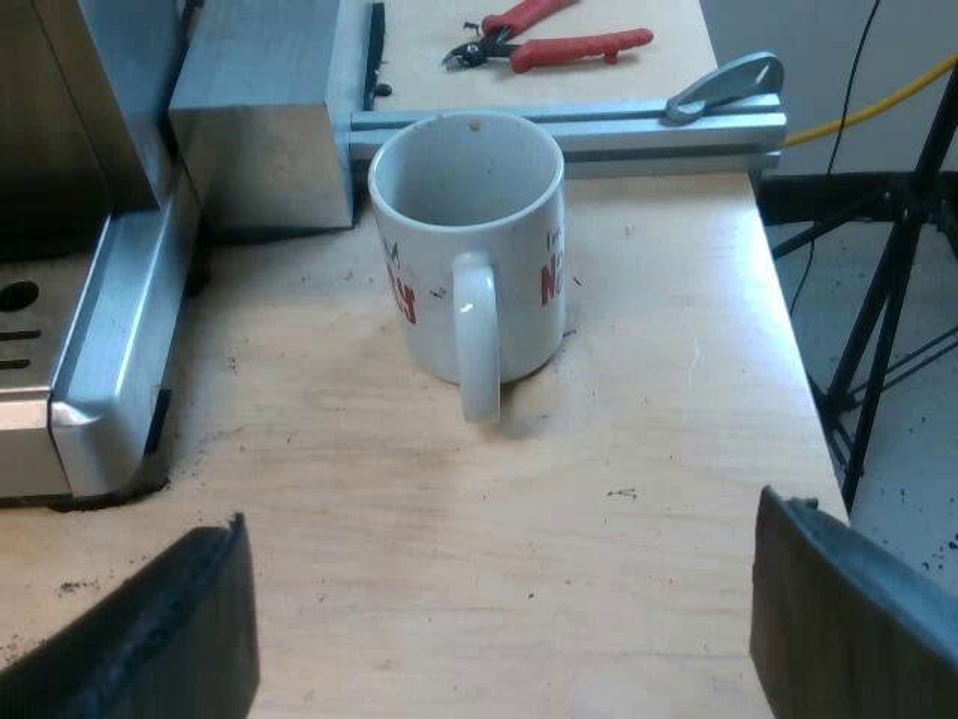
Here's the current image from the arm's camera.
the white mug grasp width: 3.0 in.
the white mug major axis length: 5.5 in.
